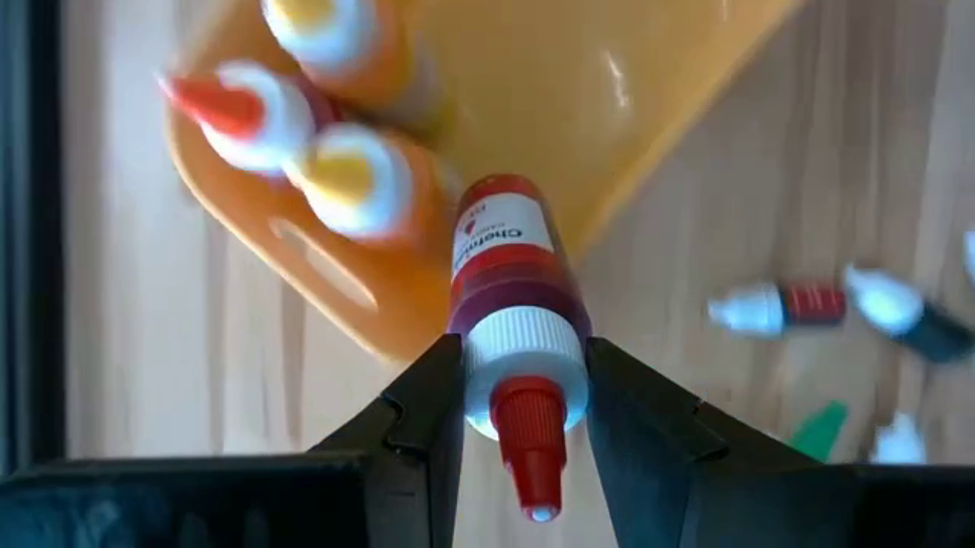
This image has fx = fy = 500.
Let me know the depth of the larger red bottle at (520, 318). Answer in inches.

About 3.9 inches.

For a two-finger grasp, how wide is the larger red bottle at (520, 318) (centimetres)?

About 2.3 centimetres.

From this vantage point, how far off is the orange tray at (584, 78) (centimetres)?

About 21.2 centimetres.

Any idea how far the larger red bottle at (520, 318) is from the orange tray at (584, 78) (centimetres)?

About 15.2 centimetres.

